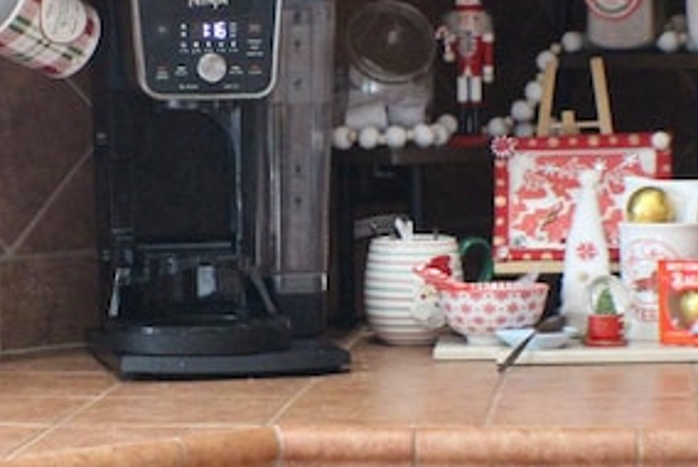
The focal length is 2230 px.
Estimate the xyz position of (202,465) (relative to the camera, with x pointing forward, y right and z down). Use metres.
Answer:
(1.90, -0.12, 0.20)

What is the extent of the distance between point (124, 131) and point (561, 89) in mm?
637

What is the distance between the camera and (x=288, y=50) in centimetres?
240

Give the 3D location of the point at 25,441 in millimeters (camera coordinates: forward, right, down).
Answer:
(1907, -278, 179)

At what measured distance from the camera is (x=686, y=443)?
6.32ft

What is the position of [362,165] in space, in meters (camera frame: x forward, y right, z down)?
(2.63, 0.02, -0.08)

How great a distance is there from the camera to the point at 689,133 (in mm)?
2755

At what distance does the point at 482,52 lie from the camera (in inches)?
104

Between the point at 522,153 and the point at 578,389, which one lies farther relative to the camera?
the point at 522,153

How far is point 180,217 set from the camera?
2363 millimetres

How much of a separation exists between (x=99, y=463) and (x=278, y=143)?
65 centimetres

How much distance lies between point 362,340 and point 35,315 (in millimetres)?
370

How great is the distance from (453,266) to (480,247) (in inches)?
4.9

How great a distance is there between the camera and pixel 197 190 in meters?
2.36

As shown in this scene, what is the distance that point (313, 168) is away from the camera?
2426 millimetres

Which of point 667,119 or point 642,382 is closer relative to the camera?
point 642,382

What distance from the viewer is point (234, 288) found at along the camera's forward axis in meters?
2.34

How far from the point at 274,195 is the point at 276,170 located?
0.03m

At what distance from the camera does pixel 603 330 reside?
2353 millimetres

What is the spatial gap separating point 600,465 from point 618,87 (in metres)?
0.94
